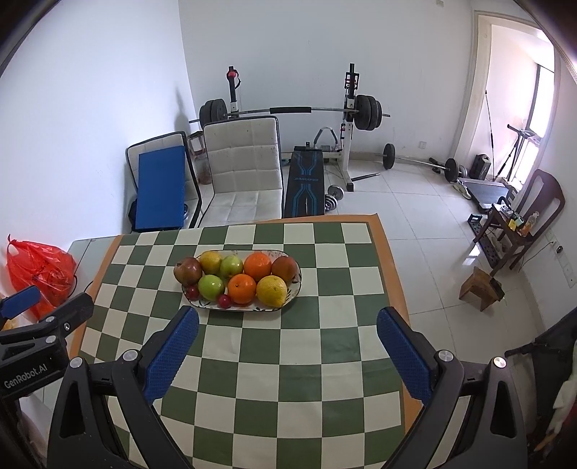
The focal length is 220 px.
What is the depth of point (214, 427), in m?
0.296
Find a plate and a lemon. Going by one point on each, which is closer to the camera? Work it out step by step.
Plate: at (295, 287), depth ≈ 47.2 cm
Lemon: at (271, 289), depth ≈ 42.4 cm
Compare the depths: 42.4 < 47.2
Closer to the camera: lemon
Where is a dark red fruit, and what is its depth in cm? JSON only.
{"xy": [225, 302], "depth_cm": 43.6}
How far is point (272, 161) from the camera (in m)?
1.113
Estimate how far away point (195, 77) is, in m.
1.564
